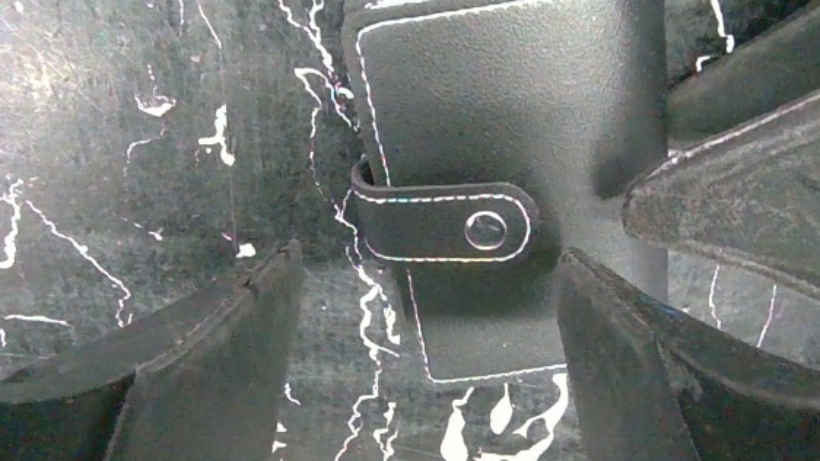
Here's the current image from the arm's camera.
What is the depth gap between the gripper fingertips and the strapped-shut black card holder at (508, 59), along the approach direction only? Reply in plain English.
The remaining forward travel before the fingers are even with the strapped-shut black card holder at (508, 59) is 2.4 centimetres.
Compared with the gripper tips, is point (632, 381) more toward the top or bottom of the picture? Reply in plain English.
Point (632, 381) is closer to the bottom edge than the gripper tips.
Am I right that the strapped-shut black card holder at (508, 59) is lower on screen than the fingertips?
No.
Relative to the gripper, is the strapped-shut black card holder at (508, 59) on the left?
no
